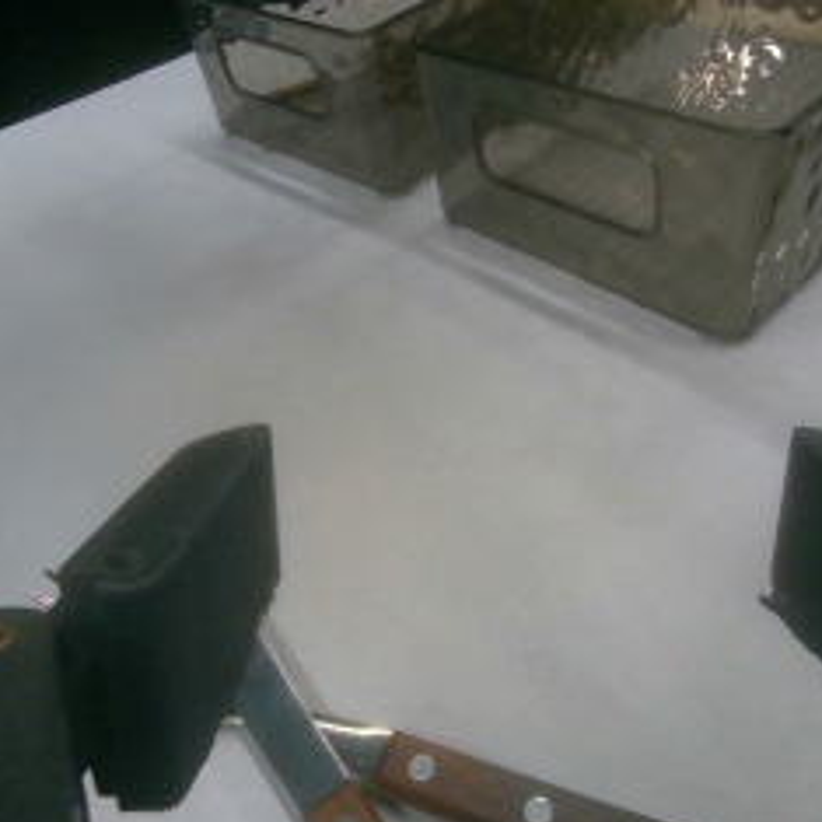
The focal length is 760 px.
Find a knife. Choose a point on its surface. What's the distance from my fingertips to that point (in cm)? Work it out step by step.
Where the fingertips would meet: pixel (517, 464), depth ≈ 11.2 cm
Knife: pixel (330, 799), depth ≈ 16.4 cm
Ahead = object depth − fingertip depth = 16.4 − 11.2 = 5.2 cm
Right of the fingertips ≈ -3.6 cm
Down from the fingertips ≈ 7.6 cm
Straight-line distance = √(ahead² + right² + down²) = √(5.2² + (-3.6)² + 7.6²) = 9.9 cm
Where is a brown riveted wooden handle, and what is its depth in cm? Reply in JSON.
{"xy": [445, 781], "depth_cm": 16.4}
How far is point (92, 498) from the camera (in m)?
0.250
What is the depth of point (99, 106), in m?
0.489
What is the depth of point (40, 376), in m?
0.299
